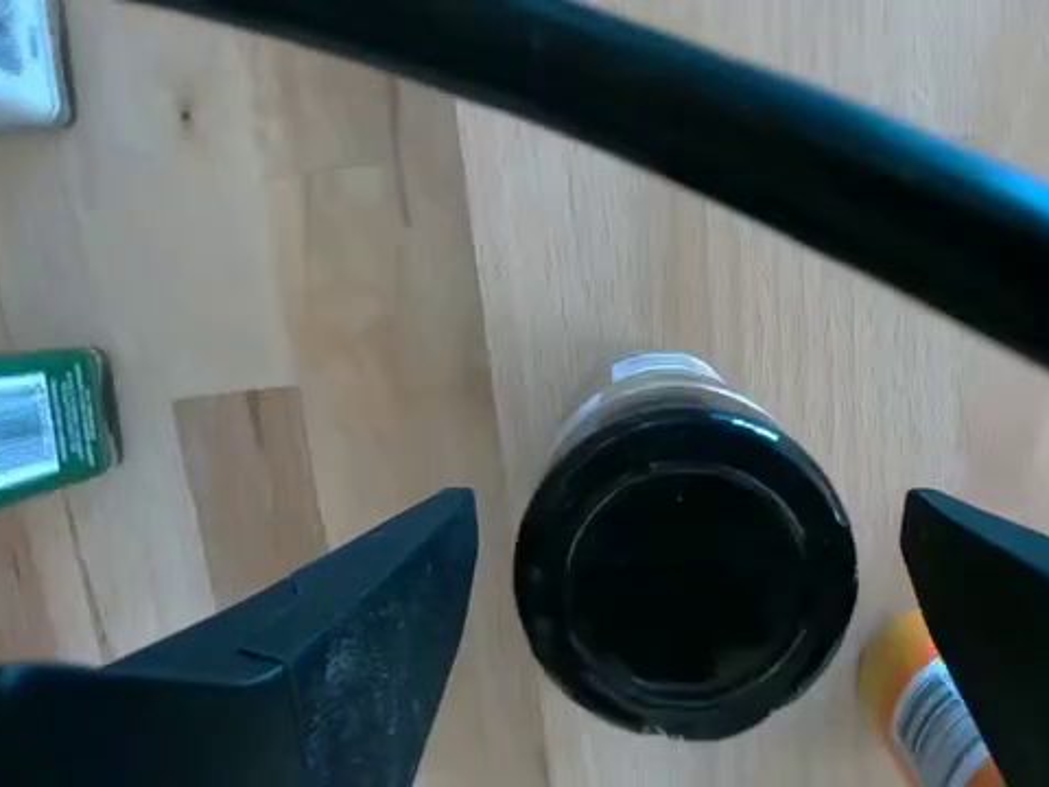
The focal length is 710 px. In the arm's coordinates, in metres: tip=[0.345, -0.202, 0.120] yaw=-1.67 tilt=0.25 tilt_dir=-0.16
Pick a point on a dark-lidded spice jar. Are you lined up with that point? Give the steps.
Dark-lidded spice jar: pixel (685, 565)
Going straight down, the gripper lands at: (696, 516)
Offset right in the picture ≈ -0.004 m
Offset up in the picture ≈ 0.000 m
Picture right, in the arm's axes = (cos(yaw), sin(yaw)) = (cos(-1.67), sin(-1.67)) = (-0.099, -0.995)
Picture up, in the arm's axes = (-sin(yaw), cos(yaw)) = (0.995, -0.099)
Move = offset right × picture right + offset up × picture up = -0.004 × (-0.099, -0.995) + 0.000 × (0.995, -0.099) = (0.000, 0.004) m
Goal = tip + move = (0.345, -0.202) + (0.000, 0.004) = (0.345, -0.198) m
Length of the move = √(0.000² + 0.004²) = 0.004 m
Lined up (within 0.02 m)? 0.004 < 0.02, so yes
